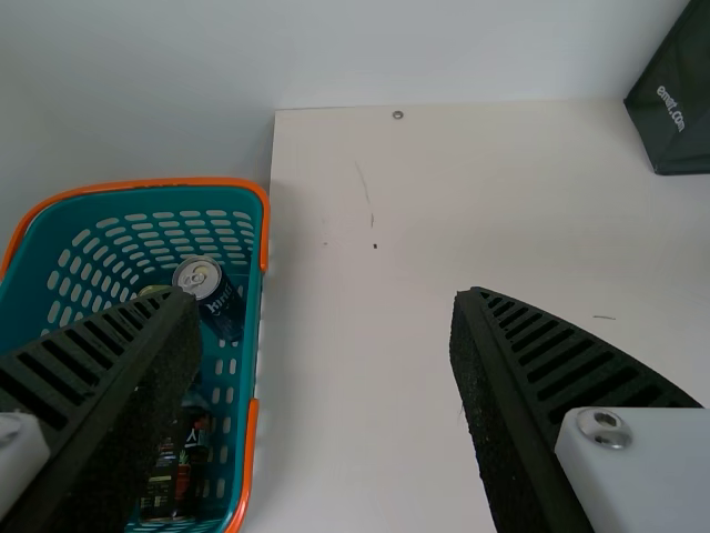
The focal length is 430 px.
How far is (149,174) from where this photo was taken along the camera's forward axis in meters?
0.715

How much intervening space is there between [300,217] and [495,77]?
315 mm

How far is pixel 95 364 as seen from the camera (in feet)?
0.277

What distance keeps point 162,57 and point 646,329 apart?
0.633 m

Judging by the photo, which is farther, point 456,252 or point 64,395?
point 456,252

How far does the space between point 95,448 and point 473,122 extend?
592 millimetres

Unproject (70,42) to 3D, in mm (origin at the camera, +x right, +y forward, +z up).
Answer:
(-335, 504, 255)

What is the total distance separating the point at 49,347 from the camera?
0.289ft

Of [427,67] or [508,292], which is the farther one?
[427,67]

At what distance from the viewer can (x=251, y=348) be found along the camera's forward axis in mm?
397

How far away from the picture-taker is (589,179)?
0.536 m

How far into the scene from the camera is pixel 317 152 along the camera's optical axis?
0.568m

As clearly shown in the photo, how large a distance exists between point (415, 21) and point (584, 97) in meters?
0.272

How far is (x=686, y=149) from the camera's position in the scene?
1.671ft

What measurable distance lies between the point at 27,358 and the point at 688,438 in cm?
11.6

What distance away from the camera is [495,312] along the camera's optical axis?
0.106 m

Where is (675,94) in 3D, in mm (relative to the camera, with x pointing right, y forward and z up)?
(378, 506, 195)

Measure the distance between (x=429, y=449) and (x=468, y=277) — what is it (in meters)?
0.185

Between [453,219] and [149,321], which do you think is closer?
[149,321]

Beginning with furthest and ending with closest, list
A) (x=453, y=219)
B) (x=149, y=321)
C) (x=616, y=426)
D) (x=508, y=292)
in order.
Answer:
(x=453, y=219)
(x=508, y=292)
(x=149, y=321)
(x=616, y=426)

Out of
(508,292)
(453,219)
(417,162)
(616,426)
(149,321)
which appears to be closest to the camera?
(616,426)

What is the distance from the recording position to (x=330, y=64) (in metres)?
0.542

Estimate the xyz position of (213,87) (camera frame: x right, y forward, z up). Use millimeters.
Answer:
(-186, 566, 227)
